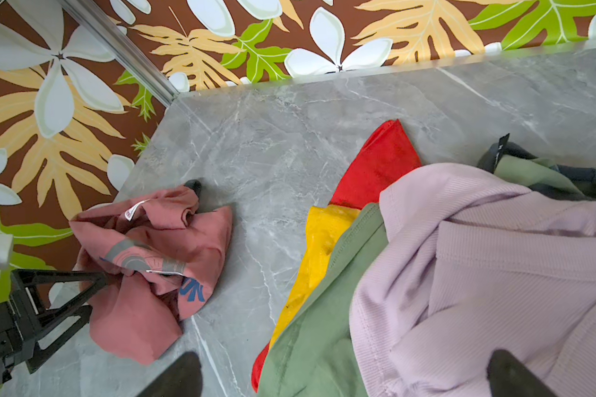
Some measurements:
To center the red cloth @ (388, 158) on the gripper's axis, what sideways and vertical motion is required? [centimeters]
Right by 6.5 cm; down by 6.7 cm

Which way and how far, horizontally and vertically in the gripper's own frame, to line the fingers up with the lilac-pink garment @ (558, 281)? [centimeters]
Right by 12.4 cm; down by 3.8 cm

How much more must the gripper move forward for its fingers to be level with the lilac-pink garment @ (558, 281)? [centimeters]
7.6 cm

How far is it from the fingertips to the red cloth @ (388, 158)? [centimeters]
33.6 cm

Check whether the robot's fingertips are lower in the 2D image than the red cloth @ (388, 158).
Yes

